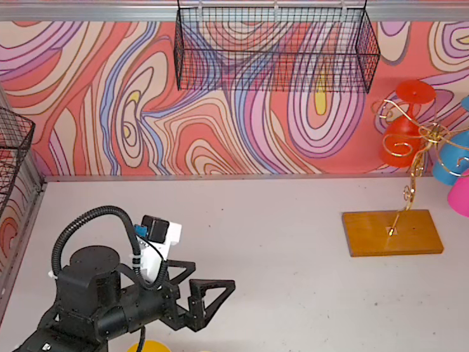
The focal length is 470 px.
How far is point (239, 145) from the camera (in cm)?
121.3
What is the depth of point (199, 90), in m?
1.095
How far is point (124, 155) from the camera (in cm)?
122.4
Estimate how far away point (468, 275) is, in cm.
105.3
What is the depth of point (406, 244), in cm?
111.2
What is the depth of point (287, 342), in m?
0.938
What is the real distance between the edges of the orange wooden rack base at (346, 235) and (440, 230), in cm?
22.4
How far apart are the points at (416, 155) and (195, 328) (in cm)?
60.7
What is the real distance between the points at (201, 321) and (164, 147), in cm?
69.8
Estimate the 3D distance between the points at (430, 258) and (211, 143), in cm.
60.5
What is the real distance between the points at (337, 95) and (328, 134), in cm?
10.9
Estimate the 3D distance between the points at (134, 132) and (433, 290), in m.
0.799
